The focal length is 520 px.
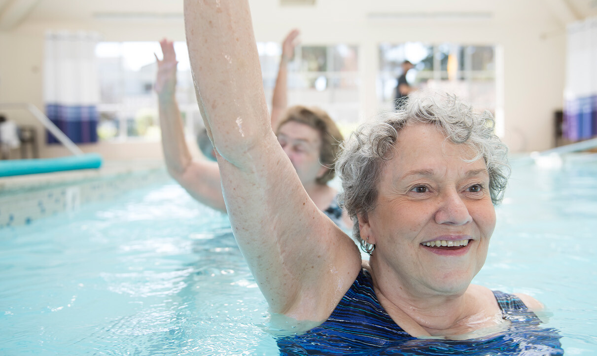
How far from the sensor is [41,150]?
12.2 m

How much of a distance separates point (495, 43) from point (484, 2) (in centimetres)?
134

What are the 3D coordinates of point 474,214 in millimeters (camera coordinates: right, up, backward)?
(415, -86, -1209)

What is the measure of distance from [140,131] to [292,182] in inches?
489

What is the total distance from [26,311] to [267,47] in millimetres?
11438

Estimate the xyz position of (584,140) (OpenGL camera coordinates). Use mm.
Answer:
(6484, 854, -11563)

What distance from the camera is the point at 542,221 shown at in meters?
3.90

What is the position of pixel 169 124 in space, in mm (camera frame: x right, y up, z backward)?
(-617, 254, -2518)

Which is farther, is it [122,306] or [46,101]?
[46,101]

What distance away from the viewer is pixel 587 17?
11.7m

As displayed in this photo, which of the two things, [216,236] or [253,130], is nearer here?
[253,130]

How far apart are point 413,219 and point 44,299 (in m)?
1.58

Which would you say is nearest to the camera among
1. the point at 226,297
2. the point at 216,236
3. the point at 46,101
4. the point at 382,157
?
the point at 382,157

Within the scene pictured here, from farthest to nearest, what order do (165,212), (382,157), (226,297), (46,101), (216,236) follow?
(46,101), (165,212), (216,236), (226,297), (382,157)

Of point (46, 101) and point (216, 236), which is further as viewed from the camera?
point (46, 101)

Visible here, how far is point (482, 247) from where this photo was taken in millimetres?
1241

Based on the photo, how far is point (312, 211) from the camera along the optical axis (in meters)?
1.24

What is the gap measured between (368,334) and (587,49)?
12.2 m

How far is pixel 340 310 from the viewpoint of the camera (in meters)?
1.29

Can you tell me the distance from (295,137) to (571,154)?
9.38m

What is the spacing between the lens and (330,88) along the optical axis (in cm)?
1276

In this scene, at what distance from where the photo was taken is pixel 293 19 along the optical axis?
12.4 meters

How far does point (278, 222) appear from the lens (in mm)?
1168
